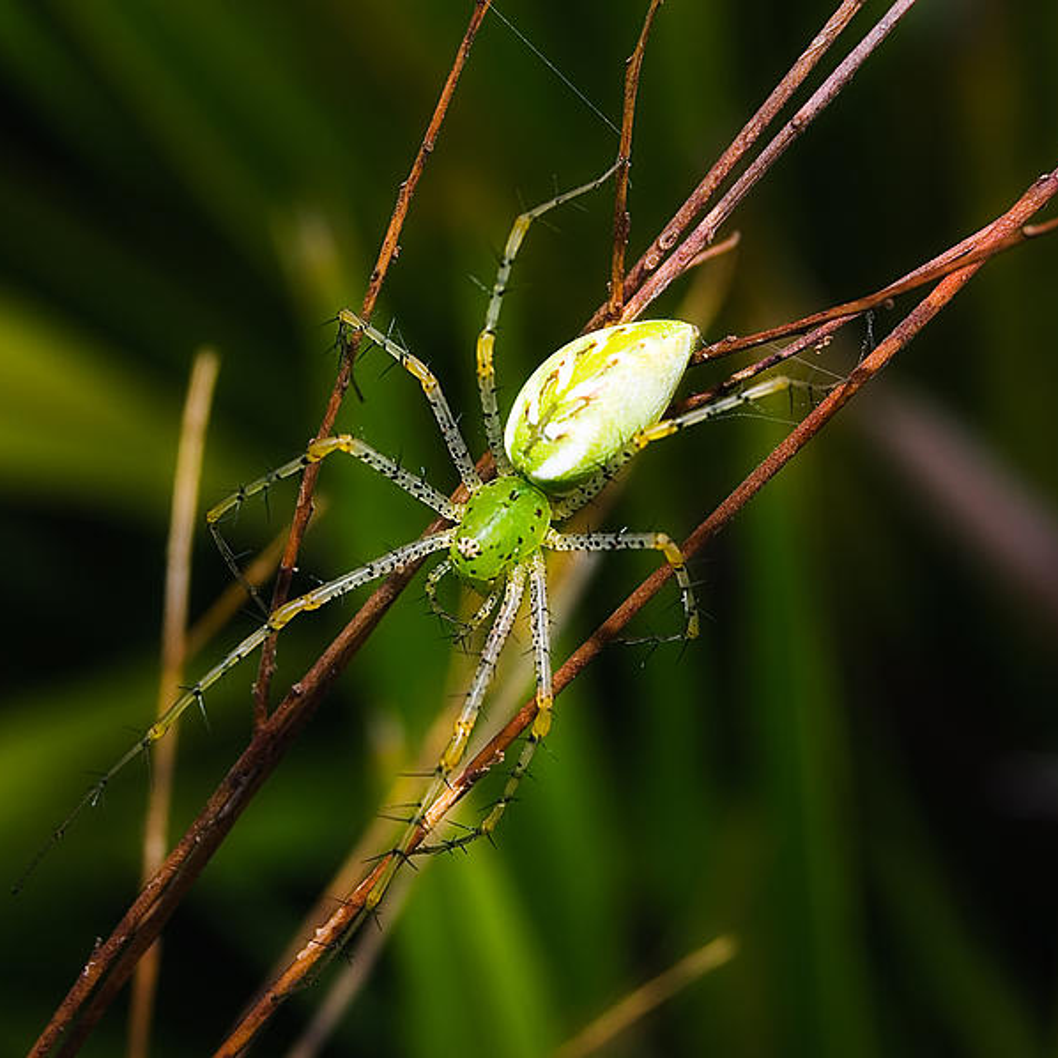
Q1. What's the camera-distance offset of the point at (528, 839) beyond the green lynx spider @ (510, 506)? Round it.
A1. 1 inch

Q2. If I'm looking through this camera, how far away is the point at (506, 536)? Round it.
A2. 4 inches

Q3. i need the depth for the point at (411, 637)
Round it.
A3. 5 inches

Q4. What's the straight distance from the green lynx spider @ (510, 506) over to the point at (789, 722)? Round it.
A4. 1 inch

Q5. Distance of the point at (789, 722) from camera < 7 inches? (Y/N)
A5. Y

